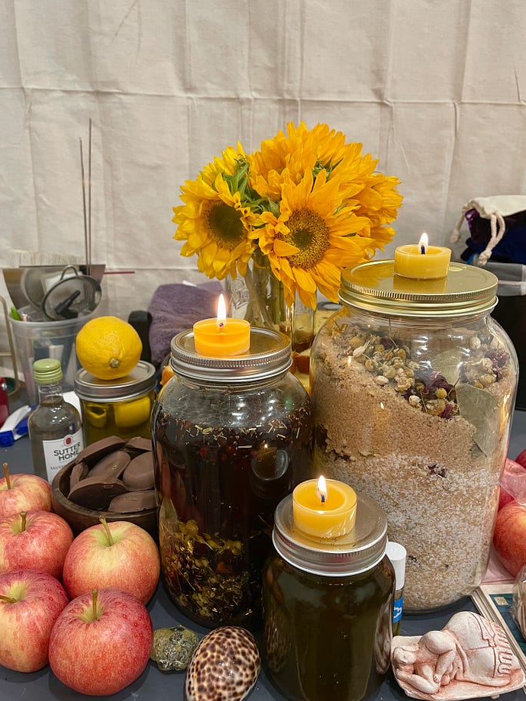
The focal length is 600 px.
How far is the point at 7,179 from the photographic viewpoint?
121 cm

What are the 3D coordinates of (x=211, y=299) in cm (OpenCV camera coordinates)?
(-10, -10, 121)

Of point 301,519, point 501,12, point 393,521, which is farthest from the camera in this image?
point 501,12

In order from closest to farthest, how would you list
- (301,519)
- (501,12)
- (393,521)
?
1. (301,519)
2. (393,521)
3. (501,12)

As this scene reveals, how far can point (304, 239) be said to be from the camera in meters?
0.66

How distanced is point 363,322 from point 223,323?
0.48 feet

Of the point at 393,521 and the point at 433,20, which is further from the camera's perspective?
the point at 433,20

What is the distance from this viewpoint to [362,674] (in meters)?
0.54

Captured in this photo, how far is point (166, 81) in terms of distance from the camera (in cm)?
117

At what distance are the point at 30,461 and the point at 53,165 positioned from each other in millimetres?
606

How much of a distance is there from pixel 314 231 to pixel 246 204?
82 millimetres

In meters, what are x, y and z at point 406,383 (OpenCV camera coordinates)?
(0.14, 0.03, 0.57)

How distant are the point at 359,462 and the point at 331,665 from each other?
0.19m

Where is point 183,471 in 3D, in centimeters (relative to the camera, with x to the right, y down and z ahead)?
(-8, 12, 59)

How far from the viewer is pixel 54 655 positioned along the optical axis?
0.55 metres

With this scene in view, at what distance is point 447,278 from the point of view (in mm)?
614

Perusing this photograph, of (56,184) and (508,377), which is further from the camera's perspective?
(56,184)

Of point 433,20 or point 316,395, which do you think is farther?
point 433,20

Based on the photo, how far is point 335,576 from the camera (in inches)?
20.1

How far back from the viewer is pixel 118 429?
0.92m

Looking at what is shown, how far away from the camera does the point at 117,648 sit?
0.55 meters

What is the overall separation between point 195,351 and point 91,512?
0.81 feet

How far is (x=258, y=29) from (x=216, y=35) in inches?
3.2
